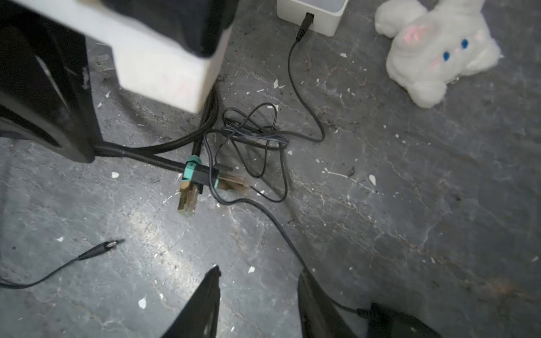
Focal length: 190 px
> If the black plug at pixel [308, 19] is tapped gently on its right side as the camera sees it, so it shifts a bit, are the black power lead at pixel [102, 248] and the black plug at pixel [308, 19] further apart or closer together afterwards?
Closer together.
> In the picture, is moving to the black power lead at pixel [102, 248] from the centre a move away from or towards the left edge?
Towards.
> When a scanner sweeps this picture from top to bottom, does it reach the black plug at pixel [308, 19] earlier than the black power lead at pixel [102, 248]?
Yes.
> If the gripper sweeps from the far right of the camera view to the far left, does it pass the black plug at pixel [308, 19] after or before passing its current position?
Before.
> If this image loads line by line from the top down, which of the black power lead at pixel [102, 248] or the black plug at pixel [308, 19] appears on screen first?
The black plug.
